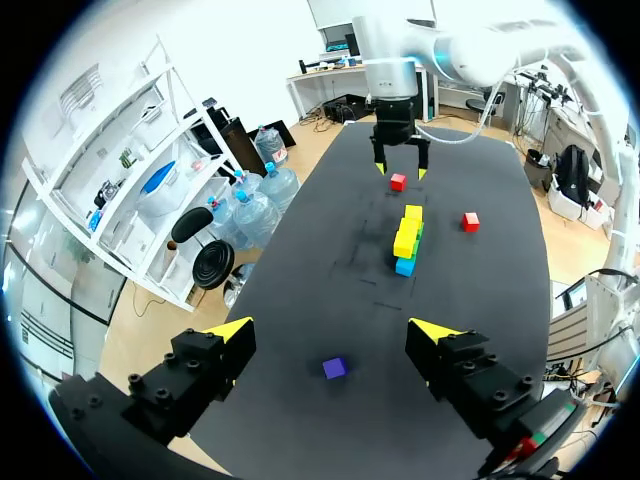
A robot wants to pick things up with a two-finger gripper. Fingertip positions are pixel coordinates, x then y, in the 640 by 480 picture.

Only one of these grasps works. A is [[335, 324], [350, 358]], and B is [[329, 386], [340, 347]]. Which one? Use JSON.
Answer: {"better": "B", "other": "slips"}

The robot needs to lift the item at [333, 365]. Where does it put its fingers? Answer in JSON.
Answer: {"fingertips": [[322, 372], [352, 363]]}

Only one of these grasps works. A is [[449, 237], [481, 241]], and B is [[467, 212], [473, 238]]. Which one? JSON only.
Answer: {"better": "B", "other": "misses"}

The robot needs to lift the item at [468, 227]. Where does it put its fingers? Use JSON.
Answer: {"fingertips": [[457, 225], [481, 225]]}

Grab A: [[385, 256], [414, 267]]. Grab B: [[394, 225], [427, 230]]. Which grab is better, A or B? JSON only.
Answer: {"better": "B", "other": "off_balance"}

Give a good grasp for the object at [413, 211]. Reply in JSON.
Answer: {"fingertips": [[394, 232], [422, 240]]}

